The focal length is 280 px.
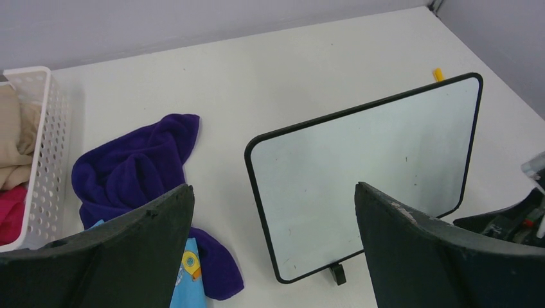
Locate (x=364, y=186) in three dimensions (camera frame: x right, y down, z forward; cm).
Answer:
(4.3, 1.5, 13.5)

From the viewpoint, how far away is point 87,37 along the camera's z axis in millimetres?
527

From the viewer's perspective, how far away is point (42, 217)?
346 mm

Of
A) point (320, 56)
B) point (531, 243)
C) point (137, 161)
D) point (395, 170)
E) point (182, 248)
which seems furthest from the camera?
point (320, 56)

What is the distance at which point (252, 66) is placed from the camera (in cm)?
58.5

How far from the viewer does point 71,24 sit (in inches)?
19.64

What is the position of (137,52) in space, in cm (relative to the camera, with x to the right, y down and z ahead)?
(-29.8, -21.8, 58.7)

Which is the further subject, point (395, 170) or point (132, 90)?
point (132, 90)

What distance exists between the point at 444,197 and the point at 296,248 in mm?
228

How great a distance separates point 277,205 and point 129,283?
221mm

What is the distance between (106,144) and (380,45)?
60.8 cm

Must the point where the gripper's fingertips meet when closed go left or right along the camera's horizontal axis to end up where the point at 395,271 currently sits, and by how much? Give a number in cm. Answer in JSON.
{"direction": "right", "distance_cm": 4.4}

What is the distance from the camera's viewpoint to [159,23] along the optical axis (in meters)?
0.555

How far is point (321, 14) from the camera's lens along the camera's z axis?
679mm

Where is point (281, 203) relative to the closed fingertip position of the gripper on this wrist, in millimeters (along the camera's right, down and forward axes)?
(6, 33, 150)

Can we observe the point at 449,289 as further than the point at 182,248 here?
No

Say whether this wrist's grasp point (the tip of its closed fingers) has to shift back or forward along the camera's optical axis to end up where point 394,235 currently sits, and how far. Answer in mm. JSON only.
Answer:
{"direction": "back", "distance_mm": 51}

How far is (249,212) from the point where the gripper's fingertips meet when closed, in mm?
284

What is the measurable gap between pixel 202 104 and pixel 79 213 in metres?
0.264

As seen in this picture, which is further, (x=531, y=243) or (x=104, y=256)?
(x=531, y=243)

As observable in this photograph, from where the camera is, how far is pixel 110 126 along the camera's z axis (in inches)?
19.10

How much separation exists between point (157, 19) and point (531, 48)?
80.5cm

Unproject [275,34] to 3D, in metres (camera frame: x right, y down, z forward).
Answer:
(-0.004, -0.279, 0.644)

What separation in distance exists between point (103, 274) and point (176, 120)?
0.432 metres

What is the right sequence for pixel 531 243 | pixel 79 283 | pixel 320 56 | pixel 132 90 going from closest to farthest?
pixel 79 283 → pixel 531 243 → pixel 132 90 → pixel 320 56

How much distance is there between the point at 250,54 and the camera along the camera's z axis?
0.602m

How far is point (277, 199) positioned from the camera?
0.971 feet
